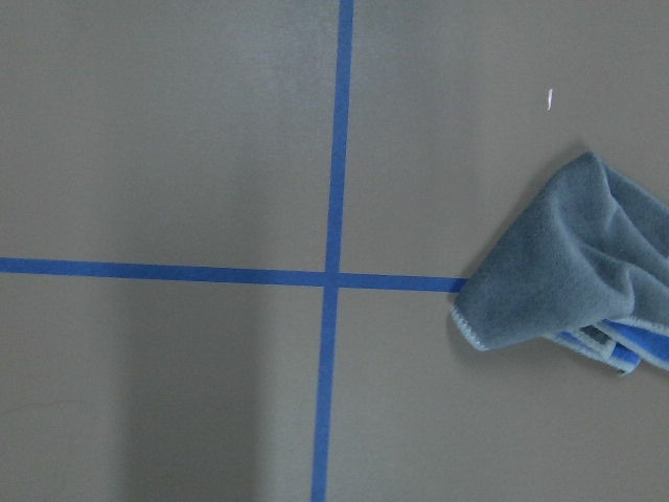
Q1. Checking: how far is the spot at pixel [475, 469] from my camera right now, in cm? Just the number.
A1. 33.2

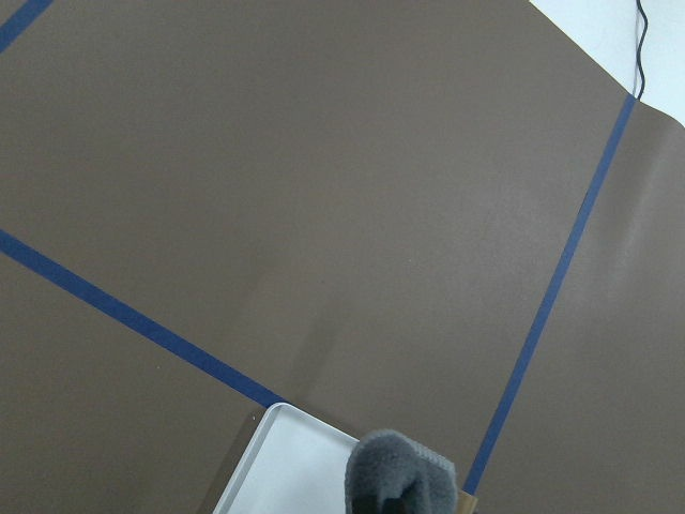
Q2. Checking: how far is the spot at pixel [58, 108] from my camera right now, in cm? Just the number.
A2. 29.1

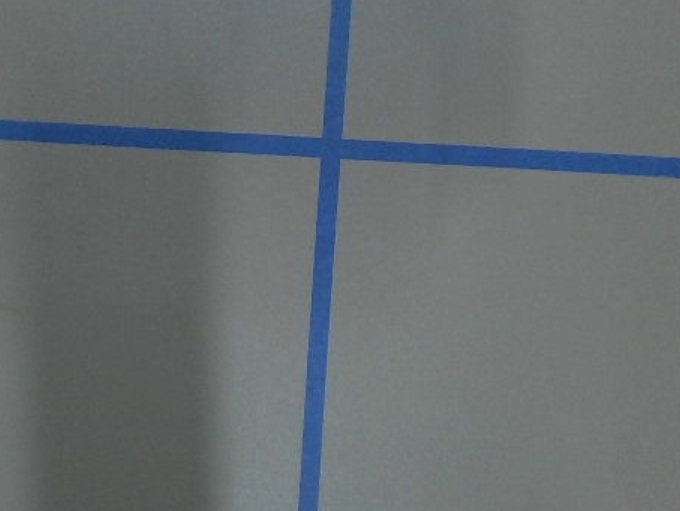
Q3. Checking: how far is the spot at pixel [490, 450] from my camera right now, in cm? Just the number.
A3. 36.0

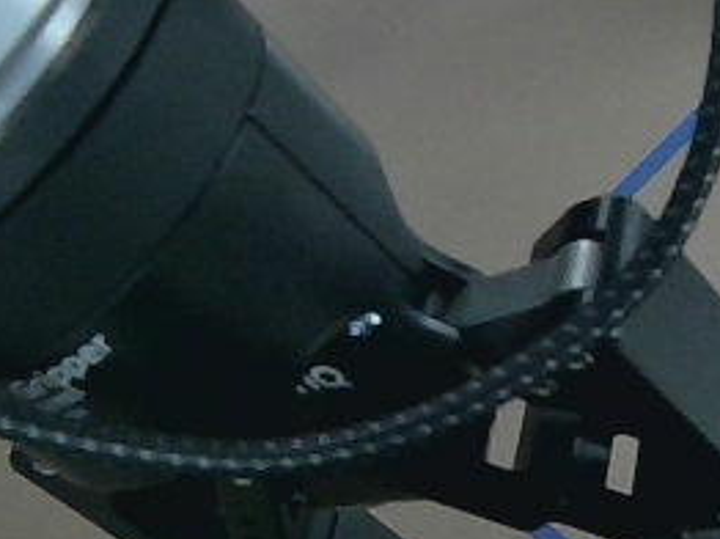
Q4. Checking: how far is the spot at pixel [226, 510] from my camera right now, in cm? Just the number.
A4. 24.4

